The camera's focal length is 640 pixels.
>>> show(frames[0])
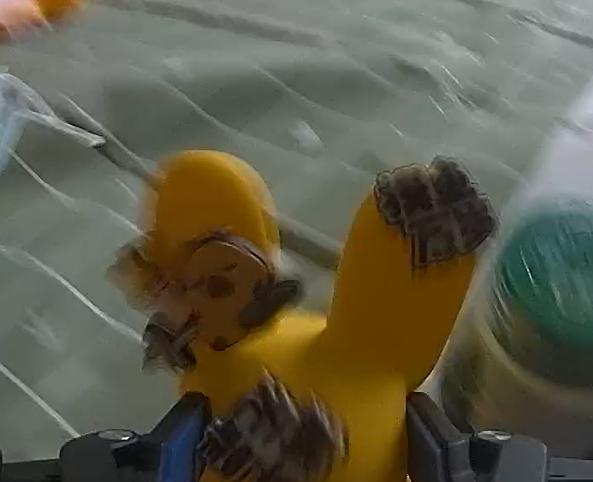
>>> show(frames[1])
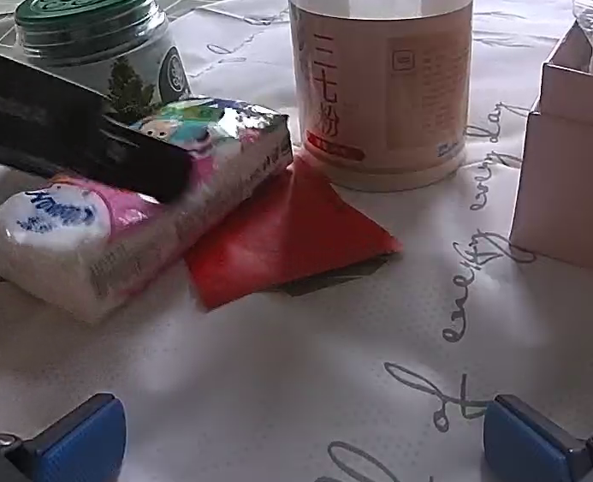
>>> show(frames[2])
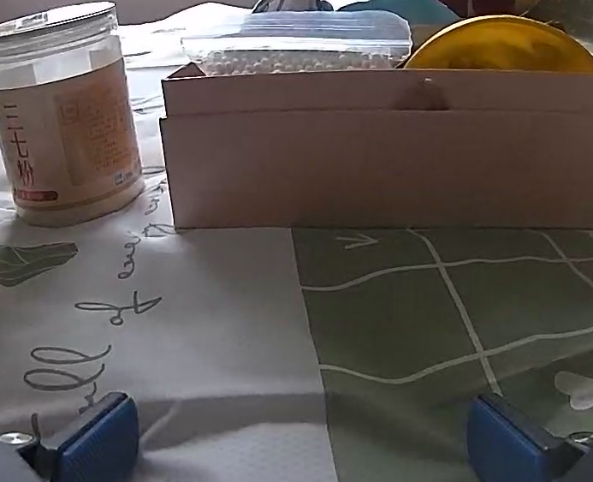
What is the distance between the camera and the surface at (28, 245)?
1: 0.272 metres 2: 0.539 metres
1

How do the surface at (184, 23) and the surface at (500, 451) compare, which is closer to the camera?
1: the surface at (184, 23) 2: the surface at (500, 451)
2

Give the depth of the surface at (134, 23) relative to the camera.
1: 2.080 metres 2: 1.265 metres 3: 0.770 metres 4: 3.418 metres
1

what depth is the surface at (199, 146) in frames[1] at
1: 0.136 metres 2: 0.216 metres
2

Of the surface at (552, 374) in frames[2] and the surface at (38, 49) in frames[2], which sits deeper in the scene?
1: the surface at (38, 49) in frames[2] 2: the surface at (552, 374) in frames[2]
1

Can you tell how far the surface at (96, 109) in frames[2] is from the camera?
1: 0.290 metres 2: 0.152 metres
1

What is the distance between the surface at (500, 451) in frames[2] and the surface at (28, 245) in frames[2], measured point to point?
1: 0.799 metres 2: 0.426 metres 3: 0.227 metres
3

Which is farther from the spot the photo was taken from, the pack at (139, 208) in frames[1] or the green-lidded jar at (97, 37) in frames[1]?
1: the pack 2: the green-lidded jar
2

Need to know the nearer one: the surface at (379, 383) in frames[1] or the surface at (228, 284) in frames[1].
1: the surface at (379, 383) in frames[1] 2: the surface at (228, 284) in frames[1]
1

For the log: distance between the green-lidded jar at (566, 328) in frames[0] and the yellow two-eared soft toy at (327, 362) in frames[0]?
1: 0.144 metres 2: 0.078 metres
2

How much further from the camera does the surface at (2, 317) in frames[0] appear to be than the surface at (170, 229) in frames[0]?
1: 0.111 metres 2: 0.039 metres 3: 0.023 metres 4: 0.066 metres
1

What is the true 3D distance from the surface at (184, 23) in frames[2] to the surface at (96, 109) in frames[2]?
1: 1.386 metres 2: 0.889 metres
2

